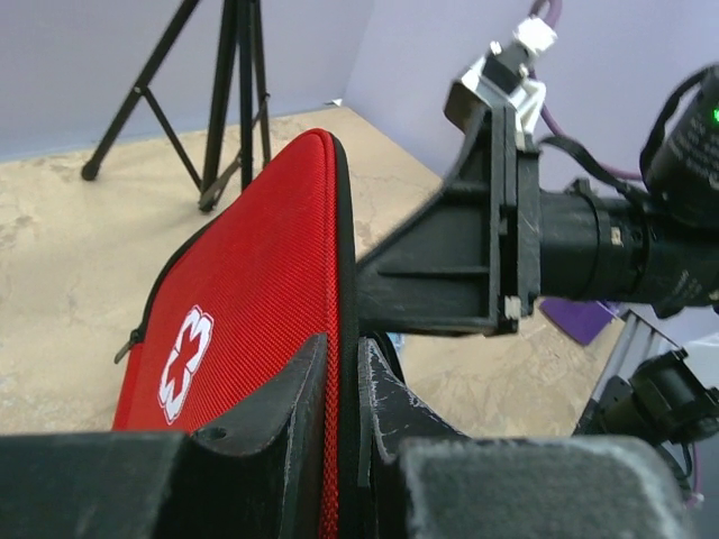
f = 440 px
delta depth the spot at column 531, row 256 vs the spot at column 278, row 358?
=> 4 cm
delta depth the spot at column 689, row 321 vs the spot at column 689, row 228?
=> 51 cm
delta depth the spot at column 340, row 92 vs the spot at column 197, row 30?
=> 34 cm
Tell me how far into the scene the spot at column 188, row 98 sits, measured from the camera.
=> 68 cm
